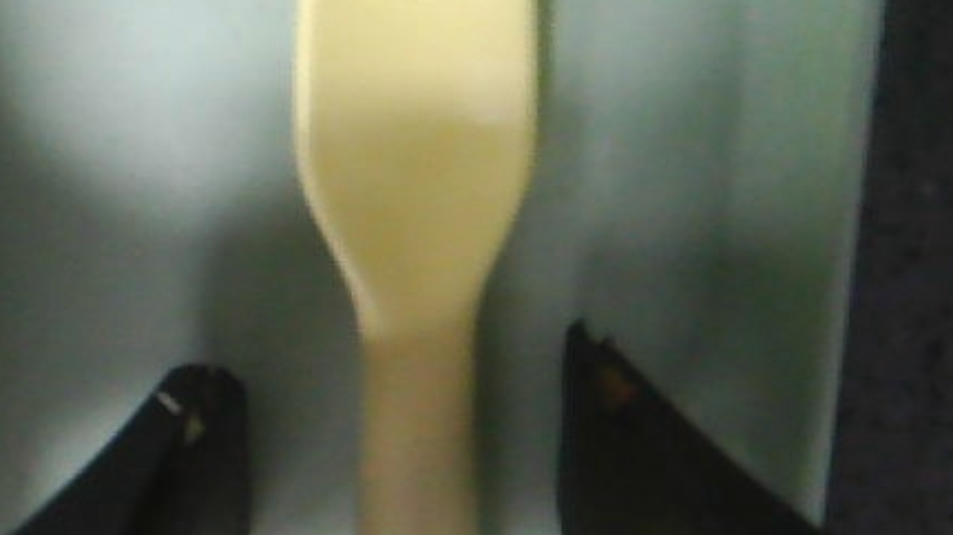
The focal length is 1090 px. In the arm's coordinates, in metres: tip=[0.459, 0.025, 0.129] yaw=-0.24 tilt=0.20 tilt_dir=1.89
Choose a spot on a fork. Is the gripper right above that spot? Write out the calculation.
Fork: pixel (414, 69)
Spot straight below the gripper: (405, 428)
Offset right in the picture: about 0.002 m
Offset up in the picture: about 0.040 m
Picture right, in the arm's axes = (cos(yaw), sin(yaw)) = (cos(-0.24), sin(-0.24)) = (0.971, -0.238)
Picture up, in the arm's axes = (-sin(yaw), cos(yaw)) = (0.238, 0.971)
Move = offset right * picture right + offset up * picture up = 0.002 * (0.971, -0.238) + 0.040 * (0.238, 0.971) = (0.011, 0.038) m
Target = tip + move = (0.459, 0.025) + (0.011, 0.038) = (0.470, 0.063) m
Distance to move = sqrt(0.011^2 + 0.038^2) = 0.040 m
Lined up (within 0.02 m)? 0.040 >= 0.02, so no
